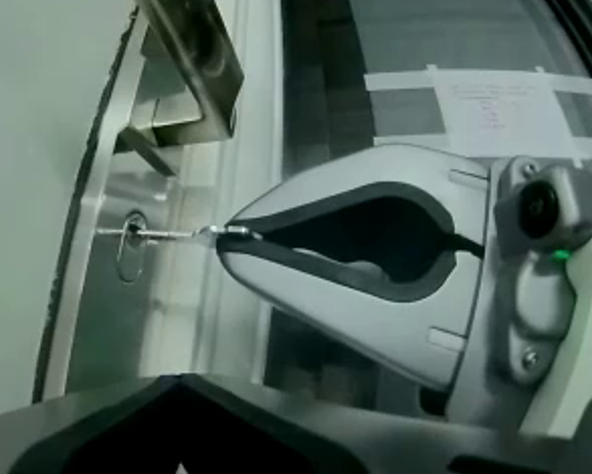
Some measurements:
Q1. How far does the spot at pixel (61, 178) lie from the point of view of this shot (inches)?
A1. 3.9

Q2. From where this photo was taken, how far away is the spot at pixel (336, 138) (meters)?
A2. 0.668

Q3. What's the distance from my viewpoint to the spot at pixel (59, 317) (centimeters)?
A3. 9.5

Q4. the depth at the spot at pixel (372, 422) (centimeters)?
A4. 7.2

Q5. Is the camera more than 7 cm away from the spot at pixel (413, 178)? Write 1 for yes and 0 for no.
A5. 1

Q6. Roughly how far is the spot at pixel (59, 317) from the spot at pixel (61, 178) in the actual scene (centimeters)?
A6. 6.1

